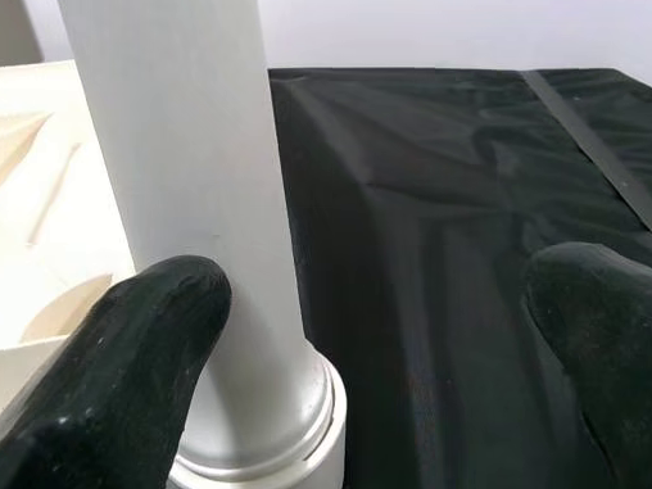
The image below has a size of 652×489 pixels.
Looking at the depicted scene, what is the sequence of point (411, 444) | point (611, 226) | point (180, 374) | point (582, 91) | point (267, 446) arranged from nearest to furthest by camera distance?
point (180, 374) < point (267, 446) < point (411, 444) < point (611, 226) < point (582, 91)

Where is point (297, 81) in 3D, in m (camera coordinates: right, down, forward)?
(-0.033, -0.186, 0.581)

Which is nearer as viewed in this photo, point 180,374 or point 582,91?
point 180,374

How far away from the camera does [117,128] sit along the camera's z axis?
0.102 m

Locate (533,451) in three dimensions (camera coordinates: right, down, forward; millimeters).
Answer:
(78, 77, 196)

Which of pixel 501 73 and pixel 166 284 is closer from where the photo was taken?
pixel 166 284

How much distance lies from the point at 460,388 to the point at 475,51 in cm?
44.8

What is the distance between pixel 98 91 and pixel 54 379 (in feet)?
0.190

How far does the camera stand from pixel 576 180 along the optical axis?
1.311ft

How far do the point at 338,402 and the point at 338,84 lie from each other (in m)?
0.481

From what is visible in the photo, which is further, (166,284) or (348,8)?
(348,8)

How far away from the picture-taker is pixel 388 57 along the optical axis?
57.3cm

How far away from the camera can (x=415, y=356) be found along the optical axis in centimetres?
23.6

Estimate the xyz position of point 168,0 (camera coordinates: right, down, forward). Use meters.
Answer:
(-0.027, -0.042, 0.087)

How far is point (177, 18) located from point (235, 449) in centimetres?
10.1

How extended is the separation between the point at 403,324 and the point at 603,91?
44.3cm

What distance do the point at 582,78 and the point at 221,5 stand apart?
57.2 centimetres

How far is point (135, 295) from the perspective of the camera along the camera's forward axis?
79 millimetres

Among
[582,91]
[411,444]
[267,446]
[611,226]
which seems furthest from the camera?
[582,91]

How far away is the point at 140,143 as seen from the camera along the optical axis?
102 millimetres

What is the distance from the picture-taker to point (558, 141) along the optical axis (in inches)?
18.01

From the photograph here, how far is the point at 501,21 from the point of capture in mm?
541

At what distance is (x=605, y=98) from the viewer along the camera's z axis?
0.534 meters
